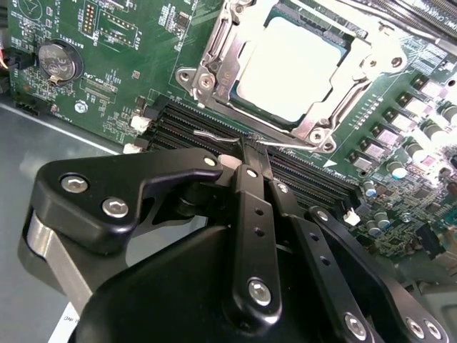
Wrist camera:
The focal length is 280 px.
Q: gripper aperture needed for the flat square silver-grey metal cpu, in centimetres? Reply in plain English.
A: About 4.4 cm across.
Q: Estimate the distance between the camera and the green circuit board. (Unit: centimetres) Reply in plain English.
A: The camera is 15.2 cm from the green circuit board.
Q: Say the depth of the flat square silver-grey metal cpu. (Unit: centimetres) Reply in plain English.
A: 14.0 cm, roughly.
